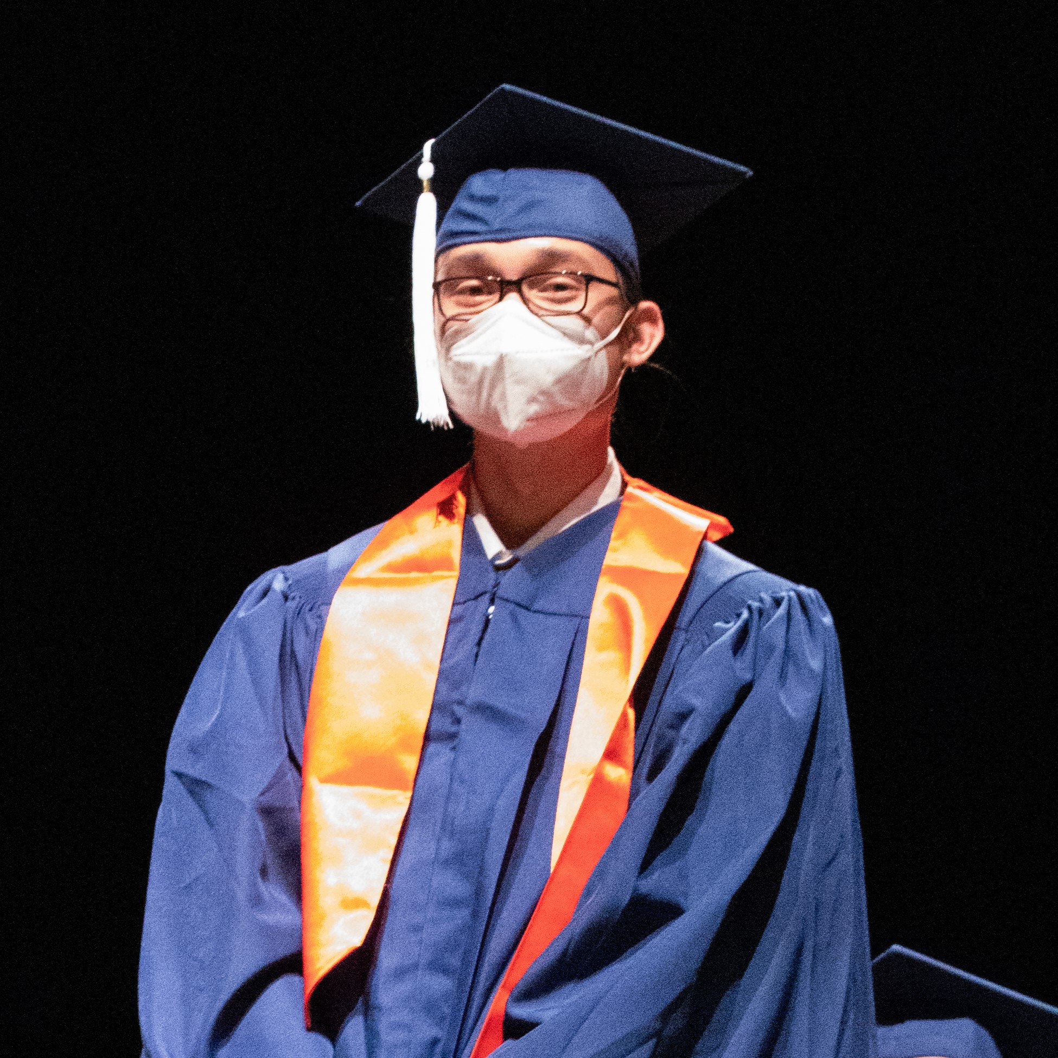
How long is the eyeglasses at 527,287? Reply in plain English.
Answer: Around 0.14 m long.
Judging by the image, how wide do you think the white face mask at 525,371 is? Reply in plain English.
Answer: roughly 0.13 m
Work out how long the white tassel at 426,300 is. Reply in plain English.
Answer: Around 0.21 m long.
